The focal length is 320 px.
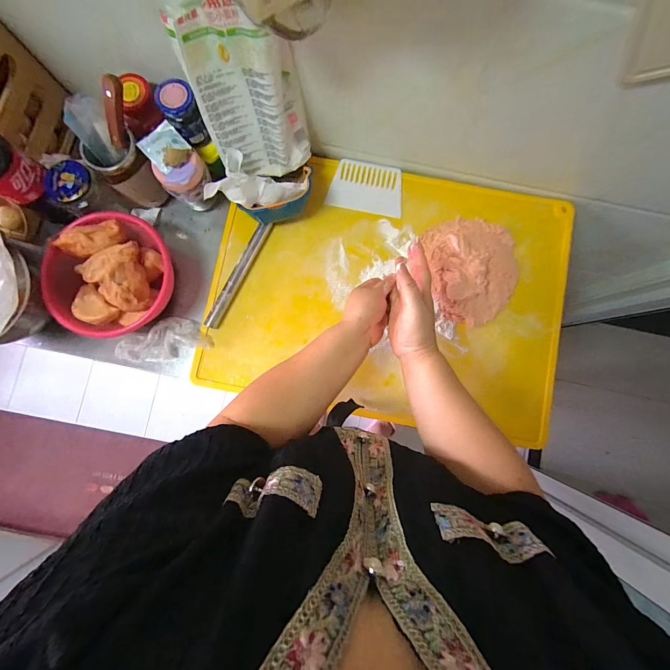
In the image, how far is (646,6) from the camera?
12.66 inches

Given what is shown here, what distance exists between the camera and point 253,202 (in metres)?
0.54

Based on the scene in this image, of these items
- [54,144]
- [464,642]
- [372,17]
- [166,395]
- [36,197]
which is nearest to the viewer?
[464,642]

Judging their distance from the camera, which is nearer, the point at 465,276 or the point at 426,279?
the point at 426,279

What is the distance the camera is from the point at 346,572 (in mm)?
226

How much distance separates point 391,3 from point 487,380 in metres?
0.60

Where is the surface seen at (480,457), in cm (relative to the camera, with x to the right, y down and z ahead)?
(16.4, 13.8, 35.5)

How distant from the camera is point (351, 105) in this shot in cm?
54.8

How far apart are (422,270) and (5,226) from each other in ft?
2.57

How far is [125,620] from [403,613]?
0.536 ft

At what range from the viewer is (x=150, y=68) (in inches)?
20.43

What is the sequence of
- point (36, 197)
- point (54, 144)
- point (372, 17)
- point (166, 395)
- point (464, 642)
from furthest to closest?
1. point (166, 395)
2. point (54, 144)
3. point (36, 197)
4. point (372, 17)
5. point (464, 642)

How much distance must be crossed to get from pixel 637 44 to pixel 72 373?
75.45 inches

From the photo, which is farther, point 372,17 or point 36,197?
point 36,197

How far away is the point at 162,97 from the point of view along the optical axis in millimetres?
494

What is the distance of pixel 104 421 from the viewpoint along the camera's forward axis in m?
1.50

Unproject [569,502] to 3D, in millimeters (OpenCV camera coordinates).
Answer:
(793, 566, 1068)

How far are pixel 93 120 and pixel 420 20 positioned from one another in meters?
0.51

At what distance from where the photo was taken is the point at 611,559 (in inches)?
34.11

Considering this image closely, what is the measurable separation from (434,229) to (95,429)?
5.568 ft

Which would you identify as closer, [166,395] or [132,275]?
[132,275]

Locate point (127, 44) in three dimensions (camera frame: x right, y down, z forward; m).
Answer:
(-0.321, -0.449, 0.489)

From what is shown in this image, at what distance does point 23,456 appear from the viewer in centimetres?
139.4
